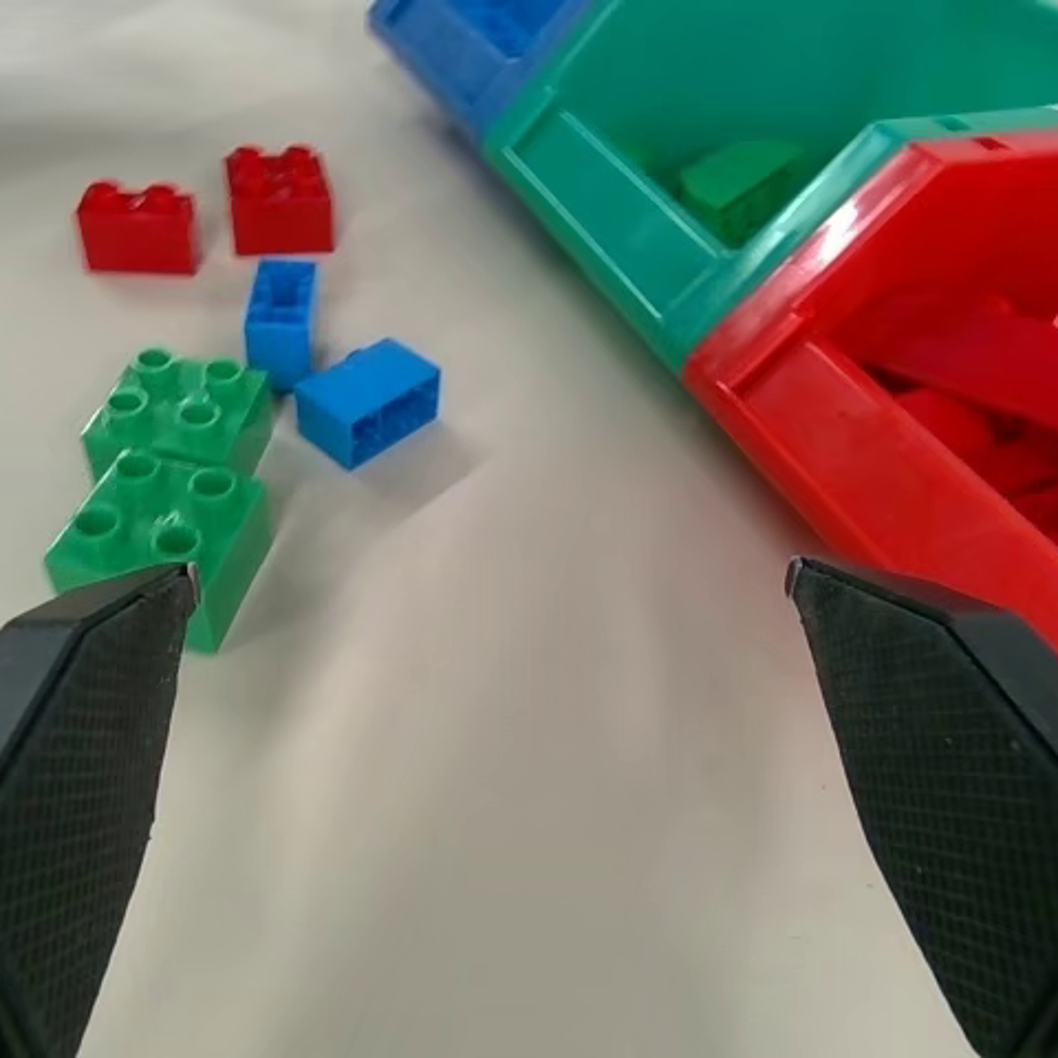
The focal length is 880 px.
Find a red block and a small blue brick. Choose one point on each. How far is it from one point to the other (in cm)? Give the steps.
Red block: at (133, 230), depth ≈ 25.2 cm
Small blue brick: at (369, 402), depth ≈ 21.5 cm
Offset in the image plane ≈ 9.1 cm
Depth offset = 25.2 - 21.5 = 3.7 cm
Straight-line distance = sqrt(offset in the image plane^2 + depth offset^2) = sqrt(9.1^2 + 3.7^2) = 9.8 cm
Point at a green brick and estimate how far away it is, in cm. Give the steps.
Pixel: (153, 512)
Edge pixels: (84, 504), (252, 577)
Size in the image = sqrt((252 - 84)^2 + (577 - 504)^2) = 183 px
Real size ≈ 3.7 cm
Depth = focal length * real size / size in the image = 880 * 3.7 / 183 = 17.8 cm
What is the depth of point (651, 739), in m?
0.172
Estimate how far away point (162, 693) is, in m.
0.091
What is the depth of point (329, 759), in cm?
16.6
